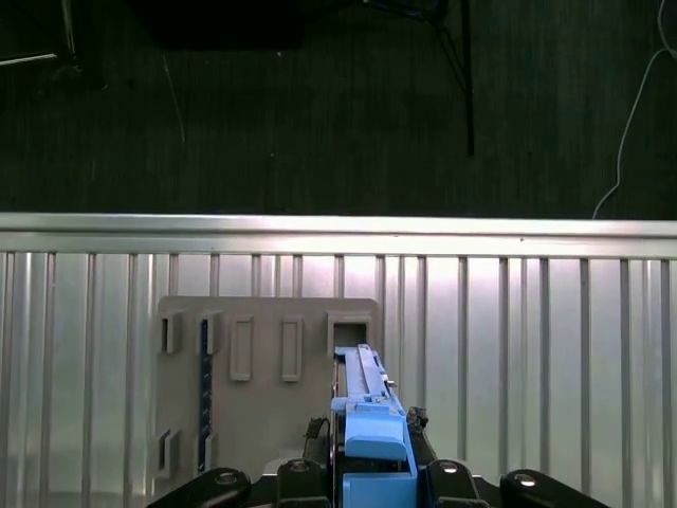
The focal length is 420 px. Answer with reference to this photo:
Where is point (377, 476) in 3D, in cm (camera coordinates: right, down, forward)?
(1.1, 6.2, 11.9)

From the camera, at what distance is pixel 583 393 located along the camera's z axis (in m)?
0.397

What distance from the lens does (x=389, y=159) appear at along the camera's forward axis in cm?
119.9

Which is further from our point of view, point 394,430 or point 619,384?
point 619,384

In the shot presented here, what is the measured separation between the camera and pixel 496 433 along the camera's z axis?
39.6cm

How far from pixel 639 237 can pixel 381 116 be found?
2.974 ft

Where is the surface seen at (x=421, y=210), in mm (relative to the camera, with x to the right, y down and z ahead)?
(236, -138, 1193)

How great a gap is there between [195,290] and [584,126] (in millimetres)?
1242

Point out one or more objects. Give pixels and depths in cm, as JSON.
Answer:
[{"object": "fixture block", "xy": [266, 361], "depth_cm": 38.6}]

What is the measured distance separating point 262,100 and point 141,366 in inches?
39.14

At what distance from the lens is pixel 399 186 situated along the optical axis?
119.6 centimetres

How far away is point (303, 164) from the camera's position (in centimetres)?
120.4

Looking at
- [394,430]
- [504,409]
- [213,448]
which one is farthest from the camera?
[504,409]

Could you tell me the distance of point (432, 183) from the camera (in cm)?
119.5

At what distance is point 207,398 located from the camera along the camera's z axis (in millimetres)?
378

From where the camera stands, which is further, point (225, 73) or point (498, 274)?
point (225, 73)

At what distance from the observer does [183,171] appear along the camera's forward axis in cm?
121.4

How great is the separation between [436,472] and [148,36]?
57.10 inches
